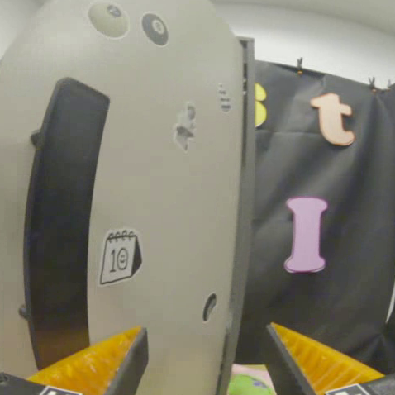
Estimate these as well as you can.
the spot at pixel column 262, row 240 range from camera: 93 cm.
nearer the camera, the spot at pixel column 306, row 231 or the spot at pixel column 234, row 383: The spot at pixel column 234, row 383.
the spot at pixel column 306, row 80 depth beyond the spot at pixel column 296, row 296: 17 cm.
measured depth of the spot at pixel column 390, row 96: 95 cm.
